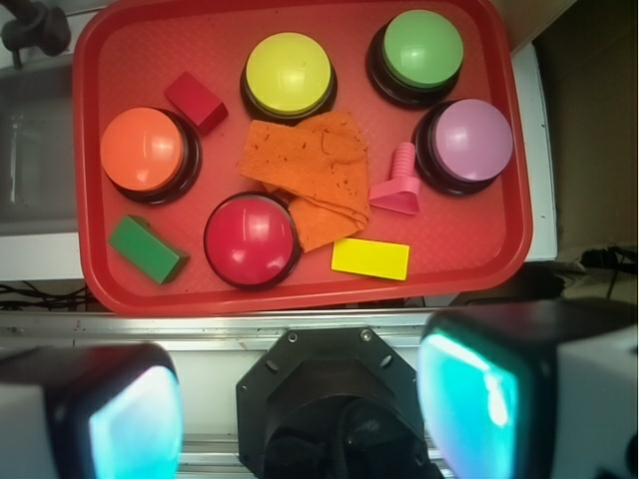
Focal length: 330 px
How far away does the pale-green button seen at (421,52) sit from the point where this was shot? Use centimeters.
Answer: 27 centimeters
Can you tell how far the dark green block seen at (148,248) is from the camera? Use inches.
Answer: 10 inches
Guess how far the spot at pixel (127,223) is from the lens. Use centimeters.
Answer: 26 centimeters
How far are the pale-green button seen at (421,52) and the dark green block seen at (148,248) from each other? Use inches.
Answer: 11 inches
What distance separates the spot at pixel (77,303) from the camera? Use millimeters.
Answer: 301 millimeters
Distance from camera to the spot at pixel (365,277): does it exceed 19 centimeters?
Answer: yes
